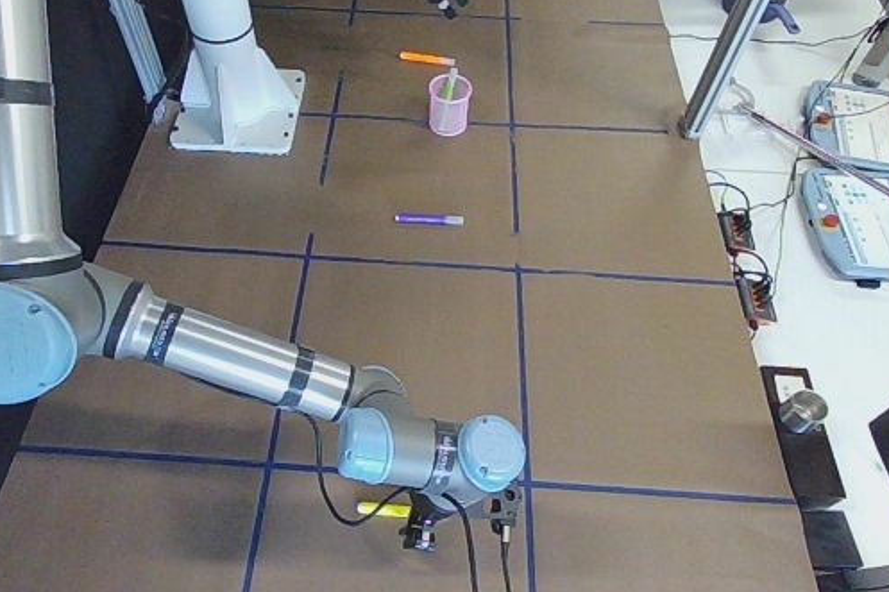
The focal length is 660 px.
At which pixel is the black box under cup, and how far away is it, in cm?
(811, 460), 106.8 cm
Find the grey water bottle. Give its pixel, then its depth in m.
(880, 52), 1.627 m
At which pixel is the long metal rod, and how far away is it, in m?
(770, 124), 1.597 m
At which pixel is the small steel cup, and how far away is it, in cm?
(800, 414), 108.1 cm
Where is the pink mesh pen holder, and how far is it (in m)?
(448, 106), 1.411 m
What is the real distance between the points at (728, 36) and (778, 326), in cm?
56.4
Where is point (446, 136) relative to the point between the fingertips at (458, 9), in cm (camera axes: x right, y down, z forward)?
-1.4, 22.3, 13.3
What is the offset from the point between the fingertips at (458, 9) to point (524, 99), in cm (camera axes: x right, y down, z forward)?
17.2, 12.1, 20.7
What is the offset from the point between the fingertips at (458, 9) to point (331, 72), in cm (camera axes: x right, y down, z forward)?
-27.7, 4.1, 26.2
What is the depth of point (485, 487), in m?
0.701
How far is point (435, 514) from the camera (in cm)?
82.4
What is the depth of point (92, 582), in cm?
92.9
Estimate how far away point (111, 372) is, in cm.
111.5
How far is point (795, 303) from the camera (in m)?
1.324
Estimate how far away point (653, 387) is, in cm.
110.4
